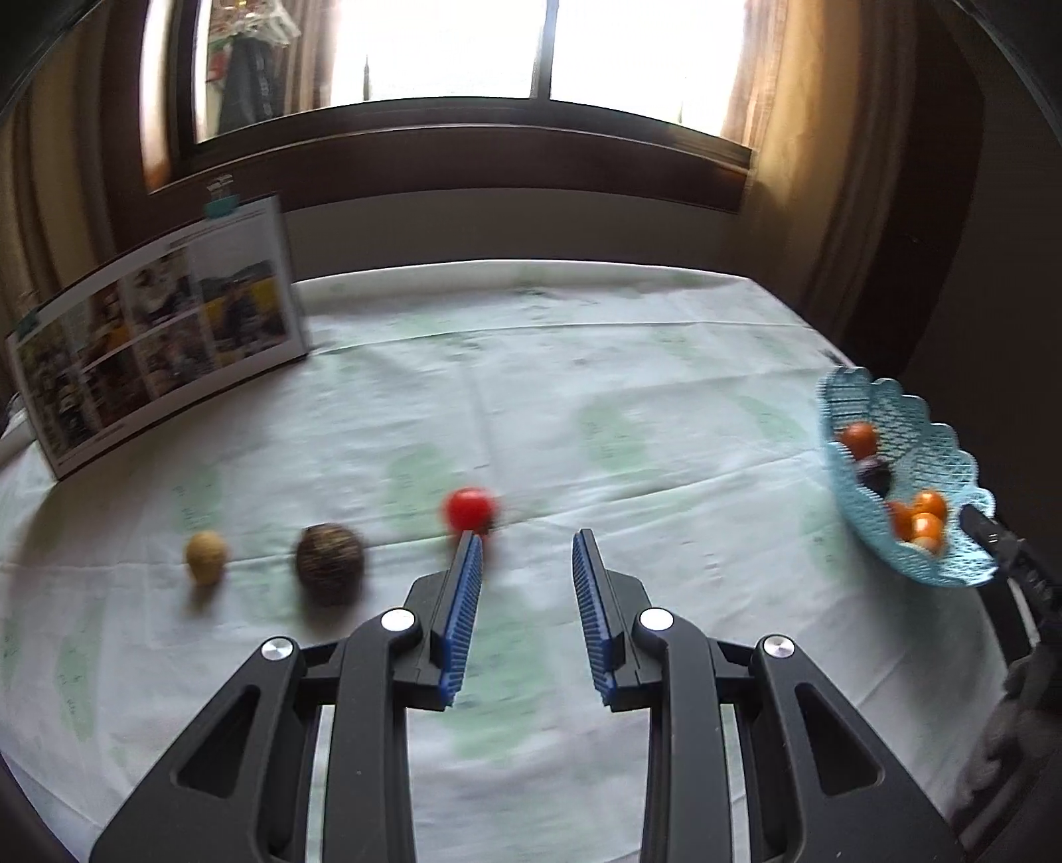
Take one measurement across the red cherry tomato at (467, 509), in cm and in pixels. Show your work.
Physical size ≈ 2.6 cm
Edge pixels: (443, 507), (496, 513)
Size in the image = √((496 - 443)² + (513 - 507)²) = 53 px
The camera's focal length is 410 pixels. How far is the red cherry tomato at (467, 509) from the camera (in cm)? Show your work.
Distance from the camera = focal length × physical size / size in the image = 410 × 2.6 / 53 = 20.1 cm
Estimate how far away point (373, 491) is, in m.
0.22
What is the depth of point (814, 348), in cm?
40.3
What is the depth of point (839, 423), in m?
0.26
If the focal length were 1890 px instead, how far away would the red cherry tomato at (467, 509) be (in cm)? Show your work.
Distance from the camera = focal length × physical size / size in the image = 1890 × 2.6 / 53 = 92.7 cm
